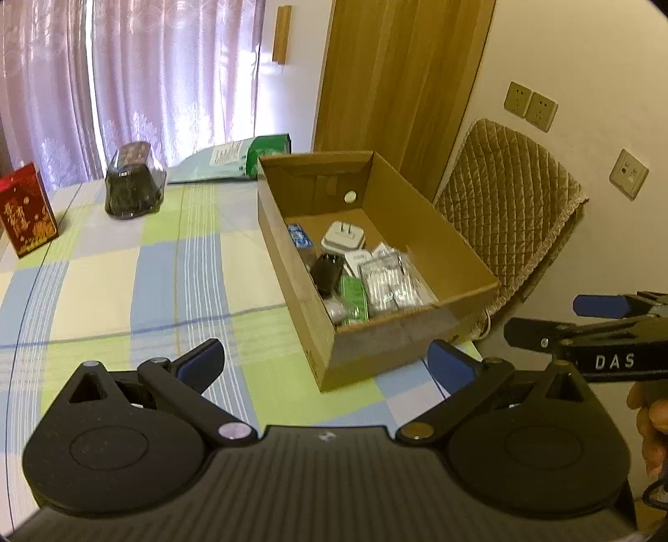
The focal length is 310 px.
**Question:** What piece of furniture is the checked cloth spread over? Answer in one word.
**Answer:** Table

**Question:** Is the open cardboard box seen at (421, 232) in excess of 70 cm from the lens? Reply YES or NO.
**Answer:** NO

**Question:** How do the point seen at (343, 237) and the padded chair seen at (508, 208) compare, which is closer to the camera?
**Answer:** the point seen at (343, 237)

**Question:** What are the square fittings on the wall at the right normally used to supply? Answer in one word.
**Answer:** Electricity

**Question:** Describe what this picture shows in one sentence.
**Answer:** A black gripper with blue pads is in front of a table with a checked cloth, where an open cardboard box holds a white plug and other small items, with a green and white bag, a dark container and a red box nearby.

